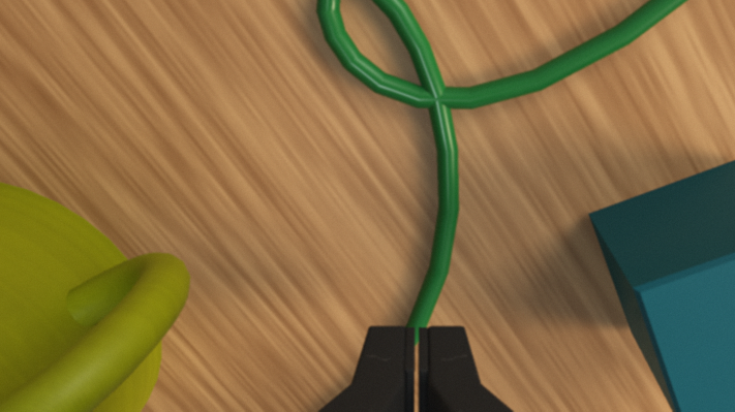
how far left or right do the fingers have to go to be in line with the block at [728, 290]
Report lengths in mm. right: 61
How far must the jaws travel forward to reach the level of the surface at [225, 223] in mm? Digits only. 28
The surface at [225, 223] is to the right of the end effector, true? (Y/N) N
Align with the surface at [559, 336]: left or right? right
